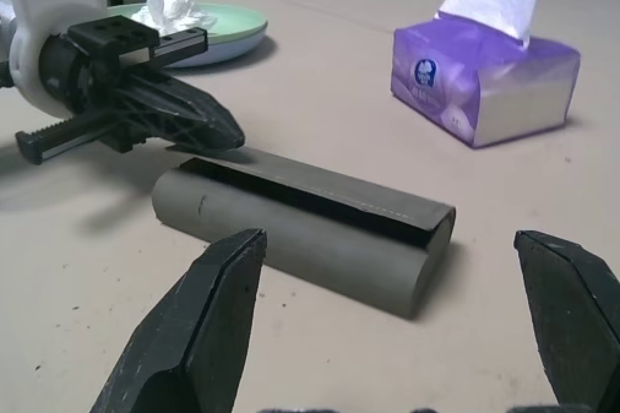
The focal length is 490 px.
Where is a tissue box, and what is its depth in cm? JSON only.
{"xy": [491, 90], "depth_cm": 33.5}
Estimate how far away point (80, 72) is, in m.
0.261
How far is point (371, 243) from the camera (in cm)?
21.6
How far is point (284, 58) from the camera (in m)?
0.516
